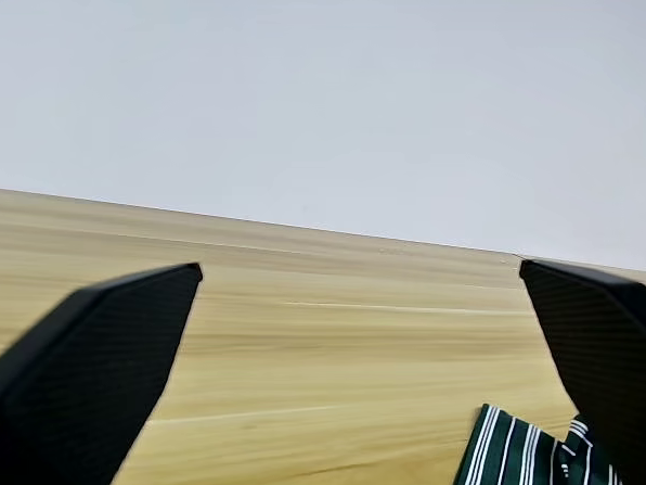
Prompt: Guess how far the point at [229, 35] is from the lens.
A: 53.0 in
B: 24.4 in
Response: B

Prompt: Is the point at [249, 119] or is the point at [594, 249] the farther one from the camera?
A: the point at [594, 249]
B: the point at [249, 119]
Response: A

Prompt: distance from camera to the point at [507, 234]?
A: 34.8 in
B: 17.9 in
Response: A

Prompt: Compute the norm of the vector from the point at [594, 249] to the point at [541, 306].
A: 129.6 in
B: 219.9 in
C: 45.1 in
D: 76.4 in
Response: C

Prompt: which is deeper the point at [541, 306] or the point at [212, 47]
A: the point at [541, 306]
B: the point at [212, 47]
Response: B

